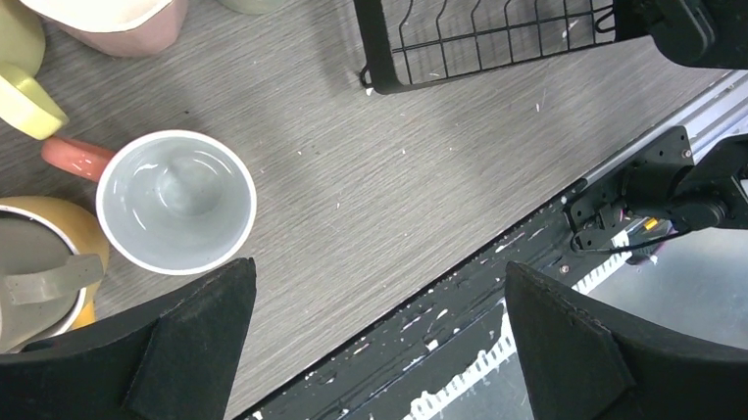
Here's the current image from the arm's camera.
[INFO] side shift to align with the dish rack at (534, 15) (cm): right by 15.1
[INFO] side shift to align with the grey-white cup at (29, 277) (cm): left by 15.3
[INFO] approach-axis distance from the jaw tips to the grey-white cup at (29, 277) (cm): 1.5
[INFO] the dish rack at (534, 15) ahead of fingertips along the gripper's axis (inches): 13.4
